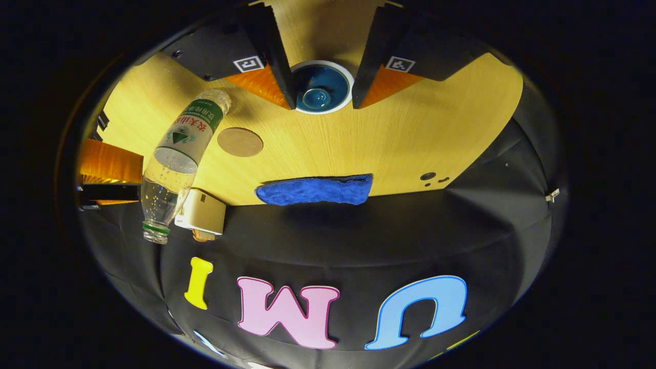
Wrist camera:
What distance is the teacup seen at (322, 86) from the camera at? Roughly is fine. 13 cm.
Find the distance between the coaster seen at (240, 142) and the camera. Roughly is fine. 27 cm.
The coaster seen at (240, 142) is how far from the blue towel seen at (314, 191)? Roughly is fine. 27 cm.
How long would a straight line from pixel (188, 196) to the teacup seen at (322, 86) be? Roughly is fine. 59 cm.
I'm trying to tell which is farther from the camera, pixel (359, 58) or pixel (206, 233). Pixel (206, 233).
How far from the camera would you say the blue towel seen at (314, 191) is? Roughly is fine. 48 cm.
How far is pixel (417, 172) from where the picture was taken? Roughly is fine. 43 cm.
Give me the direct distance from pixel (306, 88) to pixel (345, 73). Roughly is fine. 4 cm.
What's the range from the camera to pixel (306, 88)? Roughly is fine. 13 cm.
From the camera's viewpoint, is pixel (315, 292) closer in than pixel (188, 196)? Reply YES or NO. YES.
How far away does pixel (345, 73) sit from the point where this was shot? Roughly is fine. 12 cm.
